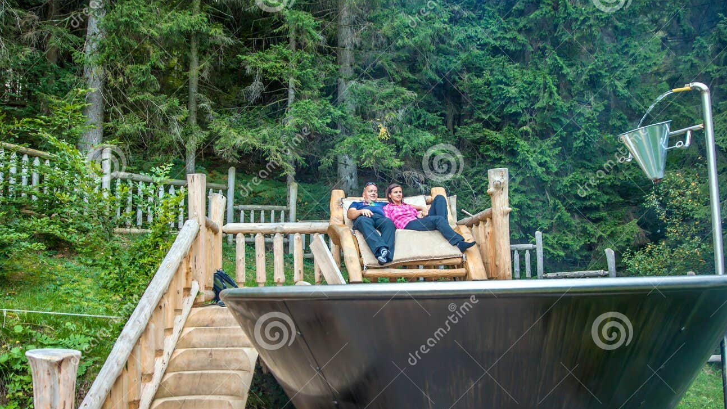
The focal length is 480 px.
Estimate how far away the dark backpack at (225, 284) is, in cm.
351.6
